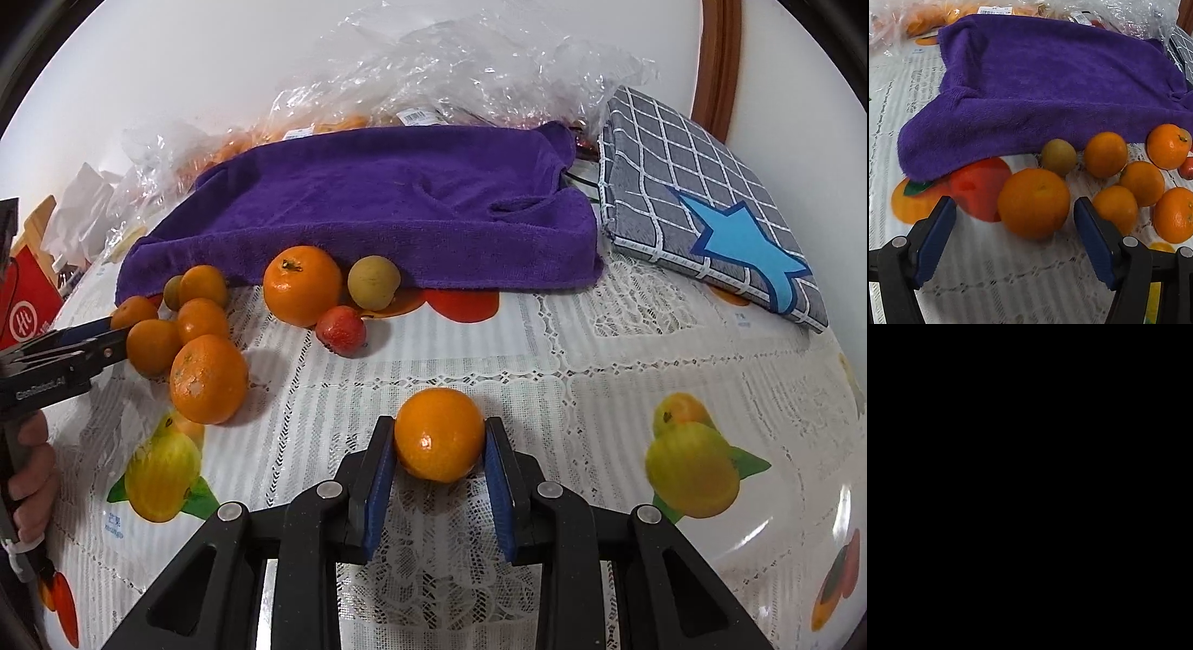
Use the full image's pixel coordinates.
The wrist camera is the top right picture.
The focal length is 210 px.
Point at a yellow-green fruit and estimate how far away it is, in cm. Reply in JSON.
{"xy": [1058, 156], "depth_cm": 13.4}
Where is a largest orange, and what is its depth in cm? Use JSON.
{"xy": [1033, 203], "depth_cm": 10.1}
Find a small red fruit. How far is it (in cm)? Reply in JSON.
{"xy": [1190, 167], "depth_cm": 14.7}
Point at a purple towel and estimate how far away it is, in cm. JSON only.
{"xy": [1053, 86], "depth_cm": 20.7}
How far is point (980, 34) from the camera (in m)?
0.24
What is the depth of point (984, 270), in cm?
9.9
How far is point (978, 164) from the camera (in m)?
0.14
